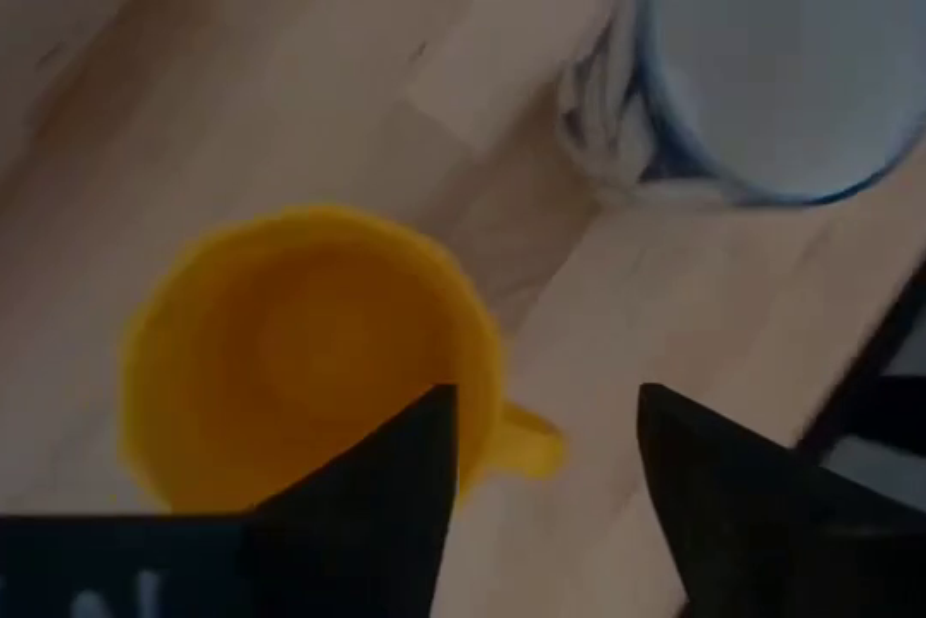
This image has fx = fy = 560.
In a left-right flipped copy of this image, is the gripper to the left or right of the yellow mug @ (304, 351)?

left

If the arms must not cross, with one working from the image's left and the other from its right, which object goes to the left arm, the handle @ (527, 442) or the yellow mug @ (304, 351)?

the yellow mug

